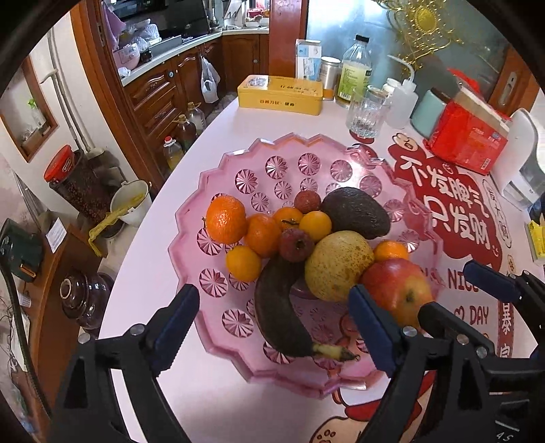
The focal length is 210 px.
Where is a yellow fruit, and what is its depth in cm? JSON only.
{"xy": [243, 262], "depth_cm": 18.6}
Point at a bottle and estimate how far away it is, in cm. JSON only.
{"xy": [356, 66], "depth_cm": 32.3}
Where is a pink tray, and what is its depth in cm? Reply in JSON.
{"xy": [265, 176], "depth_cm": 24.9}
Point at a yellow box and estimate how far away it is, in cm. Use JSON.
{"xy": [288, 94], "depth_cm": 36.4}
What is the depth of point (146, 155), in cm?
94.2
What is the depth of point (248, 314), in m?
0.177
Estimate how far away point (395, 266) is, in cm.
14.3
